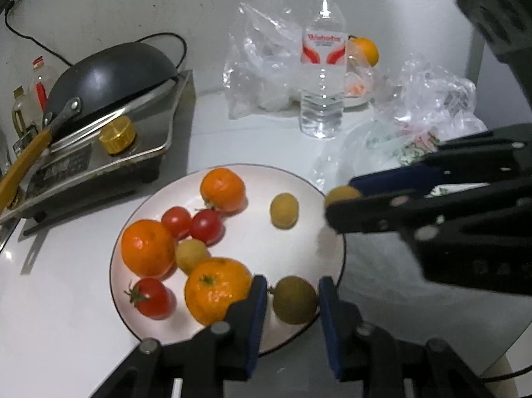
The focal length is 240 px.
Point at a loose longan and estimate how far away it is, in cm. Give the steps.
Location: (284, 210)
Endpoints: (284, 192), (284, 230)
Apparent span = 230 - 192 = 38 px
Real span: about 3.0 cm
Depth = focal length * real span / apparent span = 240 * 3.0 / 38 = 18.9 cm
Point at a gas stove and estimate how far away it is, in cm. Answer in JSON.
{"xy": [109, 155], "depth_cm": 19.0}
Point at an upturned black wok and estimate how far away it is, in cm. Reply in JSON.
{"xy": [113, 77], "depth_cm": 24.0}
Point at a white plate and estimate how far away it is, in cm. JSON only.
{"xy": [281, 253], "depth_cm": 18.4}
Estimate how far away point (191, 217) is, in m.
0.190
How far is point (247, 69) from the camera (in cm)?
32.5
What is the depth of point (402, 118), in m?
0.279
